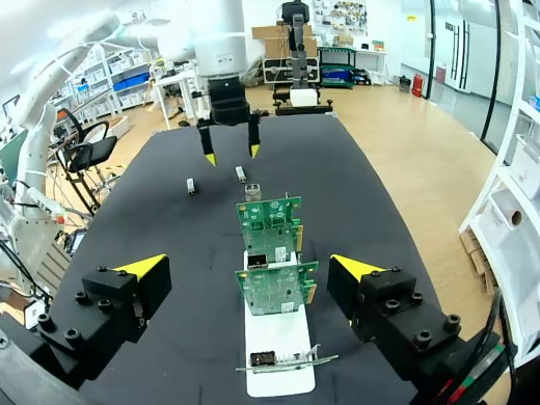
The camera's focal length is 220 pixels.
<question>how far apart the spot at (174,167) and the white stand at (279,332)</question>
<answer>Best guess: 1.6 feet.</answer>
<question>how far apart the spot at (317,10) and the spot at (166,9)</question>
<answer>Best guess: 8.7 feet.</answer>
<question>how far apart the spot at (327,178) and the spot at (120,84)</question>
<answer>Best guess: 14.8 feet.</answer>
<question>how far apart the spot at (413,80) and the spot at (266,7)</question>
<answer>Best guess: 9.9 feet.</answer>
<question>Judging by depth only, is the spot at (317,10) nearer to the viewer than the white stand at (279,332)?</question>
<answer>No.</answer>
